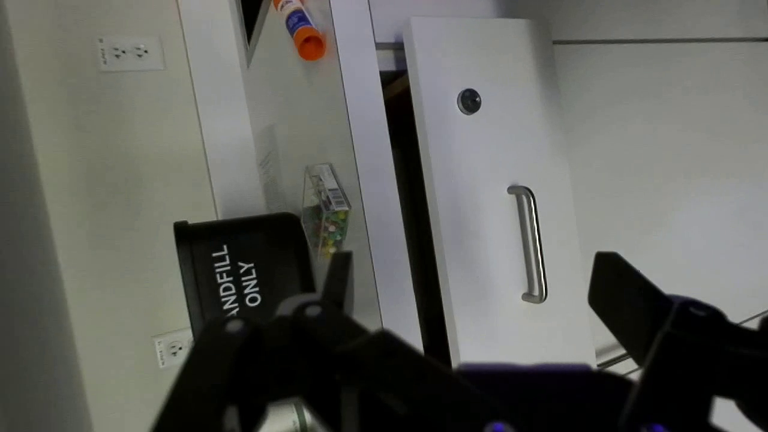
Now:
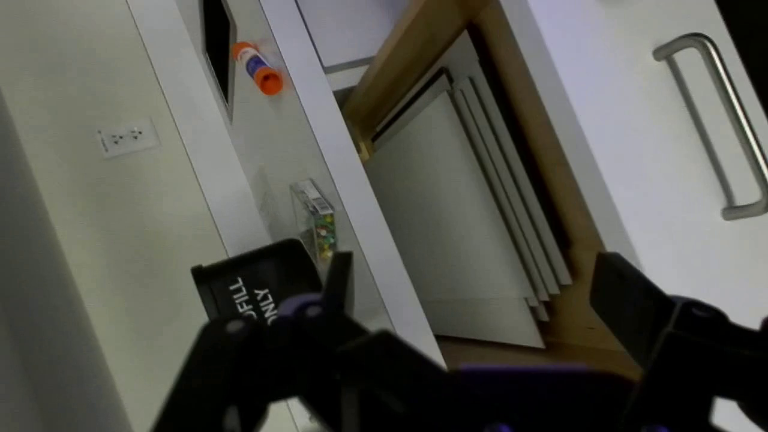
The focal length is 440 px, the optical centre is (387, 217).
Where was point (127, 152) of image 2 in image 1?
[127, 70]
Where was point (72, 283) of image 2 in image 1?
[40, 199]
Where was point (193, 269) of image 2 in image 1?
[176, 224]
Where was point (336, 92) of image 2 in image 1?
[383, 73]
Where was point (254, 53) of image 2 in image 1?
[299, 5]
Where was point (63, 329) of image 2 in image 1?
[21, 247]
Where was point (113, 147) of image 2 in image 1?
[113, 61]
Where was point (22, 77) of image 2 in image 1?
out of view
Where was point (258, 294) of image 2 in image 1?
[242, 267]
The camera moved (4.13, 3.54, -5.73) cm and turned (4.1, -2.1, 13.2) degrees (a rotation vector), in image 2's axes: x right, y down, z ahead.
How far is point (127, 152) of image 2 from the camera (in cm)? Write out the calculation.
Match in image 1: (127, 70)
Lens distortion: small
Without the rotation = (127, 70) rotated by (-4.1, 2.1, -13.2) degrees = (130, 165)
Shift in y = 165 − 152 = 13 px
Pixels from centre = 165 − 217 = -52 px
Depth = (focal length × move down − pixels from centre × move ahead) / shift = (440 × 3.54 − (-52) × (-5.73)) / 13 = (1557.6 − 297.96) / 13 = 1259.64 / 13 = 96.9 cm
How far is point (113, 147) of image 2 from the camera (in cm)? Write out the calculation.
Match in image 1: (113, 61)
Lens distortion: small
Without the rotation = (113, 61) rotated by (-4.1, 2.1, -13.2) degrees = (116, 160)
Shift in y = 160 − 147 = 13 px
Pixels from centre = 160 − 217 = -57 px
Depth = (focal length × move down − pixels from centre × move ahead) / shift = (440 × 3.54 − (-57) × (-5.73)) / 13 = (1557.6 − 326.61) / 13 = 1230.99 / 13 = 94.7 cm
